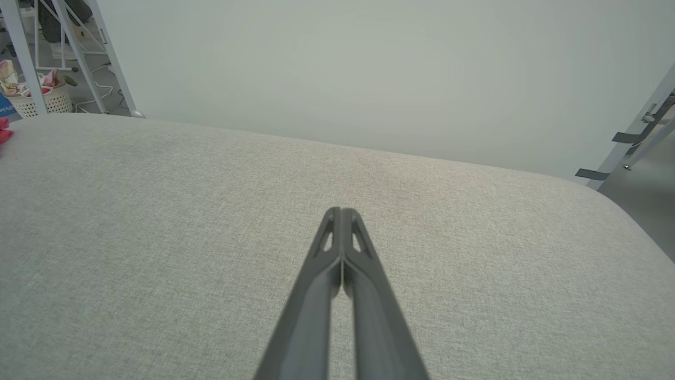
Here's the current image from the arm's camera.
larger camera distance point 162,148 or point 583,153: point 583,153
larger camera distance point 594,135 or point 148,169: point 594,135
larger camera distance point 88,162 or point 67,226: point 88,162
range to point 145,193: 12.2 in
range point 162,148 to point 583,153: 31.6 in
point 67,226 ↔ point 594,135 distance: 34.0 in
